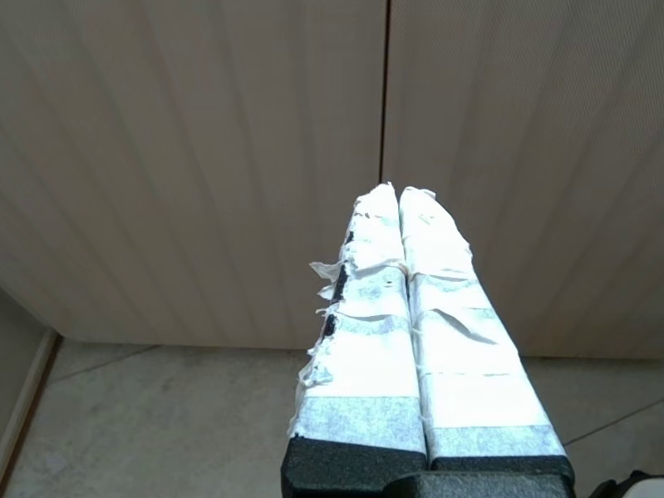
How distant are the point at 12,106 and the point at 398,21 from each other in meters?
0.28

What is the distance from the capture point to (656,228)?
458 mm

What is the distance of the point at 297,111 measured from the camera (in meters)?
0.37

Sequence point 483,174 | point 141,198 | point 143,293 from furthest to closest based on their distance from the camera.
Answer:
point 143,293, point 141,198, point 483,174

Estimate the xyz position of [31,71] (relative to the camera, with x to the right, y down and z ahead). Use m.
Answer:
(-0.196, -0.116, 0.357)

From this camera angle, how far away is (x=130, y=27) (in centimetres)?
32.3

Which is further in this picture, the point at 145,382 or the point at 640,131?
the point at 145,382

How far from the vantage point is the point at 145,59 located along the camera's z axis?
343 mm

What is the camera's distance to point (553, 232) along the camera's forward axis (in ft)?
1.55

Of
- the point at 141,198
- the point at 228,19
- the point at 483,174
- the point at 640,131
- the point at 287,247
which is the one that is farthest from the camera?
the point at 287,247

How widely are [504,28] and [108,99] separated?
0.859 ft

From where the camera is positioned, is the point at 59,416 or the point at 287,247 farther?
the point at 59,416

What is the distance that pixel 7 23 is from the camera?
12.87 inches

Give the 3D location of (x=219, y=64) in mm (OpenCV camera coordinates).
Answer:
(-70, -117, 343)

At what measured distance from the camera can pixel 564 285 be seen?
55.1 centimetres

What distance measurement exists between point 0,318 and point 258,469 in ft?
1.22

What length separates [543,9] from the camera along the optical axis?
29.5 cm

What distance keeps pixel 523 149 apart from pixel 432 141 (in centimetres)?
6.7

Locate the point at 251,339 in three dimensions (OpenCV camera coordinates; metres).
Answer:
(-0.104, 0.117, 0.711)

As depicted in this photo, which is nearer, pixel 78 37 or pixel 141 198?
pixel 78 37

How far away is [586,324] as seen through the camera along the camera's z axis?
0.62m

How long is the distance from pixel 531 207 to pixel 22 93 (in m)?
0.39

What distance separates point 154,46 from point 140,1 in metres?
0.03
